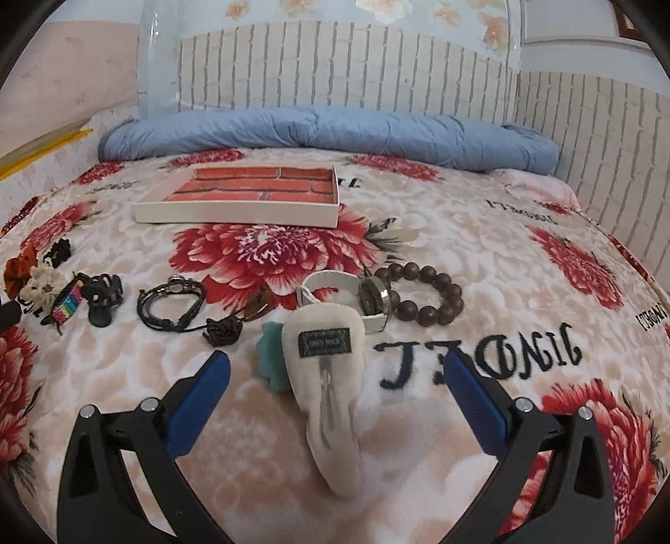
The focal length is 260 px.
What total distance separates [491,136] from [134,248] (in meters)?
1.086

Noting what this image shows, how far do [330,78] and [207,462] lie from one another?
1372 millimetres

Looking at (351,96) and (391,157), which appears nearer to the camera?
(391,157)

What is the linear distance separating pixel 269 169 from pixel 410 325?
460 mm

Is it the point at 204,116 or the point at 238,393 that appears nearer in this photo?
the point at 238,393

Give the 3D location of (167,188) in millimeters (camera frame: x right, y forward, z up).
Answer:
(-330, 407, 170)

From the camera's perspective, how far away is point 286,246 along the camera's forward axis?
30.8 cm

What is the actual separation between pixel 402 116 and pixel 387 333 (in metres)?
0.930

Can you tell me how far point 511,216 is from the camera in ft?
1.634

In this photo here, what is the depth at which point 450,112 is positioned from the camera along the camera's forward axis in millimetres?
1056

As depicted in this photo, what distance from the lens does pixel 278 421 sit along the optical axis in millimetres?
141

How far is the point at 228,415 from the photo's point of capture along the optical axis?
0.457 feet

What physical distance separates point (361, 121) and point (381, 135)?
95mm

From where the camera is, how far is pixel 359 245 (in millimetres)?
332

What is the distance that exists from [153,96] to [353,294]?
1.596 m

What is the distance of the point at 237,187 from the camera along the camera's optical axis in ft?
1.513

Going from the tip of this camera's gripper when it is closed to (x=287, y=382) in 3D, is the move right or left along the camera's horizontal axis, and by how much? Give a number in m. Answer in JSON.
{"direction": "left", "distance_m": 0.033}

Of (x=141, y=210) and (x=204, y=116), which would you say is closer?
(x=141, y=210)

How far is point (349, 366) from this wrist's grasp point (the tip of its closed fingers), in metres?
0.034

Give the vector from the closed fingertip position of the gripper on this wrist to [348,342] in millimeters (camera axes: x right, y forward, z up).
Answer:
(7, 30, -6)

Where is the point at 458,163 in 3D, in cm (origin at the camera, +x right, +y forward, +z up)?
(44.2, 79.4, 40.0)

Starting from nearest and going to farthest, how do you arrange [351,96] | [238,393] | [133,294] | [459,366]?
[459,366], [238,393], [133,294], [351,96]

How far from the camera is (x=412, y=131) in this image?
77.3cm

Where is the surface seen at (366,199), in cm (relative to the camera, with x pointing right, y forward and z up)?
(5.7, 46.2, 13.9)

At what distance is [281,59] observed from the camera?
906mm

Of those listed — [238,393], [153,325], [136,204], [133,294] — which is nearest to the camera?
[238,393]

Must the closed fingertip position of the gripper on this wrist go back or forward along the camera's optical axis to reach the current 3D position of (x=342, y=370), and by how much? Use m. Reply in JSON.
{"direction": "forward", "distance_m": 0.024}
